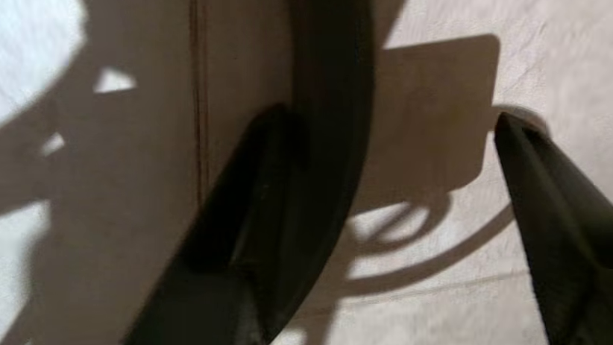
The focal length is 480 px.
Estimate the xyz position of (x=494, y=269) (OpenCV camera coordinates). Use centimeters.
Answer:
(6.7, 3.5, 16.8)

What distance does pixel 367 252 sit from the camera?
0.153 metres

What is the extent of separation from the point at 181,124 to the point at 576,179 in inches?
3.56

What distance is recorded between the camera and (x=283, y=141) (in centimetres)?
10.7

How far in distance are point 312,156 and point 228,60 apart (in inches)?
1.21

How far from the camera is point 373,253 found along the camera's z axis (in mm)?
154

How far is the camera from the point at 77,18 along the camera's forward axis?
0.105 meters

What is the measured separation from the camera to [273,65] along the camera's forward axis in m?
0.116

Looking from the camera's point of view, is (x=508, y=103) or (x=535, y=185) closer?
(x=535, y=185)

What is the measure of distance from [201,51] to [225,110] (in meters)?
0.016

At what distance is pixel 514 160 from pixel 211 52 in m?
0.074

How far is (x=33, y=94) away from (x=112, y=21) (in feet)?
0.081

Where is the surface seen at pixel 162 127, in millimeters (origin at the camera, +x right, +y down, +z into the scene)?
(-35, -11, 121)

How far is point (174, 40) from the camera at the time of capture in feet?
0.364

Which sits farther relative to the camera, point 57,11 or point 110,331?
point 110,331

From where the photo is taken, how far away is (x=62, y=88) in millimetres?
112

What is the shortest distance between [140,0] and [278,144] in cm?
4.3

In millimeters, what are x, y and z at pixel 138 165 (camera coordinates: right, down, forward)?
(-42, -2, 125)

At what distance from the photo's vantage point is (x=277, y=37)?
11.4cm

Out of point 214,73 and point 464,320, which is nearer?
point 214,73

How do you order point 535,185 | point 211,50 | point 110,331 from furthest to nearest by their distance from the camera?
point 110,331 → point 211,50 → point 535,185

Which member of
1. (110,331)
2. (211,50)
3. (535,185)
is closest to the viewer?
(535,185)

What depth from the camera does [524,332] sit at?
0.190 meters
